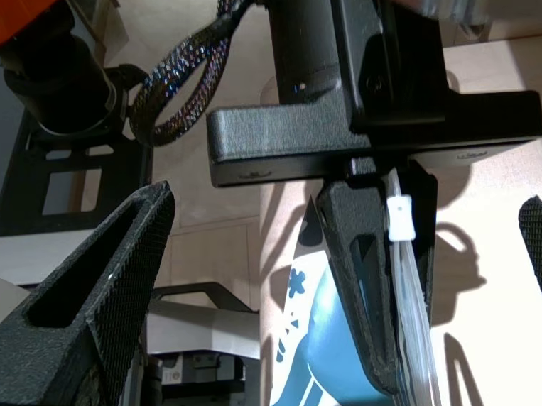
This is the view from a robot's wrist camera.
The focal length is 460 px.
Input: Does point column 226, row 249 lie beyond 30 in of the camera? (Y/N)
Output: Y
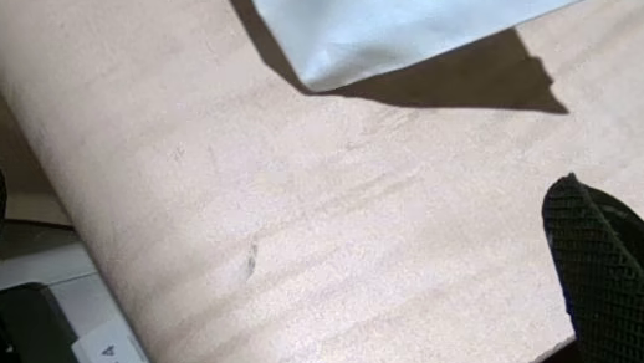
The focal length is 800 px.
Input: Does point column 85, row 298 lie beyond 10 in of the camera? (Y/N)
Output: Y
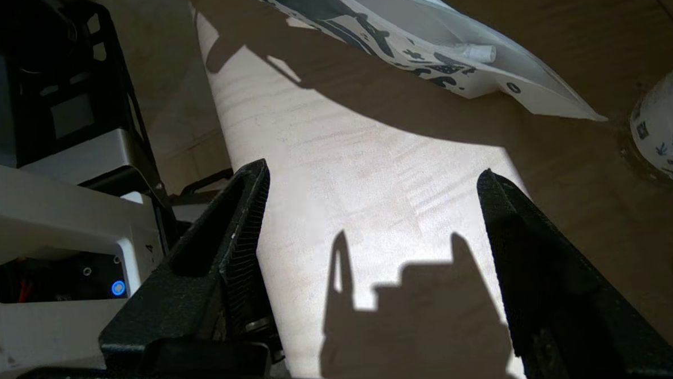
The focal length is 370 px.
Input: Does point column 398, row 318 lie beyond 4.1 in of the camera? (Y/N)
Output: Y
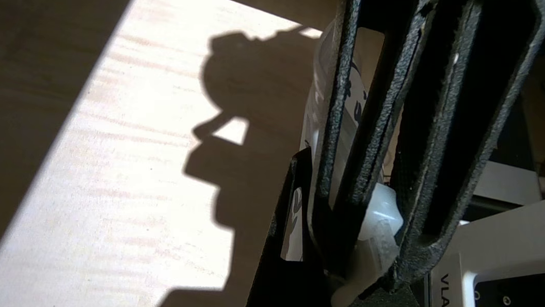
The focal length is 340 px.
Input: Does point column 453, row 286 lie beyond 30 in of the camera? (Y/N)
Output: N
